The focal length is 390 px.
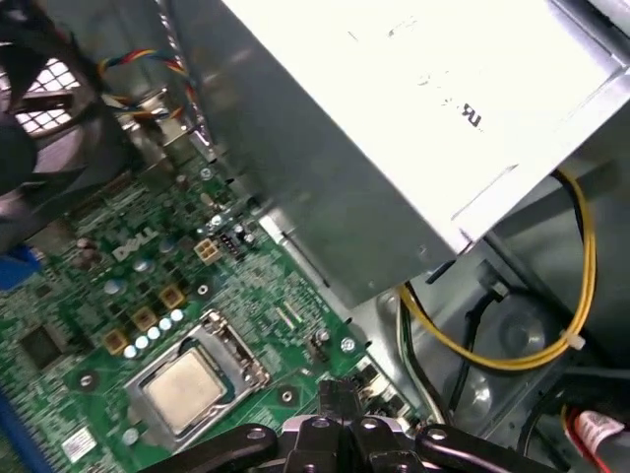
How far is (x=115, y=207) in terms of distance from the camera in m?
0.230

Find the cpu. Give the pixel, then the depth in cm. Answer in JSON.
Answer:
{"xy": [184, 391], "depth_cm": 20.2}

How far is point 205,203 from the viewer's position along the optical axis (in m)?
0.236

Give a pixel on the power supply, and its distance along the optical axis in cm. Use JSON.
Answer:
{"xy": [394, 129], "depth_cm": 9.7}

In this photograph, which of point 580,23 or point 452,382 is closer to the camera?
point 580,23

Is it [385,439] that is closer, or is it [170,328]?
[385,439]

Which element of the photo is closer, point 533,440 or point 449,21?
point 449,21

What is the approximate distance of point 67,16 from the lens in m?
0.145

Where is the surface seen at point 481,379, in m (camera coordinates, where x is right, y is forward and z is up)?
(0.100, 0.232, -0.083)

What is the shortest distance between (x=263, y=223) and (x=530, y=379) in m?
0.187

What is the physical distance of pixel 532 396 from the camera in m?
0.227

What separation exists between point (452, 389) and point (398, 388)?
0.132 ft

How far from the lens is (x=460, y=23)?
0.351ft

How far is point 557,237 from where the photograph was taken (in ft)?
0.650

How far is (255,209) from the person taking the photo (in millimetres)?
242

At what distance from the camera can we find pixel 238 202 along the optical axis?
240 mm

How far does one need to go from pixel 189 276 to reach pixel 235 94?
117 mm

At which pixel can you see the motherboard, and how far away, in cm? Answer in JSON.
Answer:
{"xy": [129, 297], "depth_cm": 21.7}

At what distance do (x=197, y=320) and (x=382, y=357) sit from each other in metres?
0.108

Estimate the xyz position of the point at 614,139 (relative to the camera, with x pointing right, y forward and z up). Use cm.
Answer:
(11.4, 14.6, 3.9)
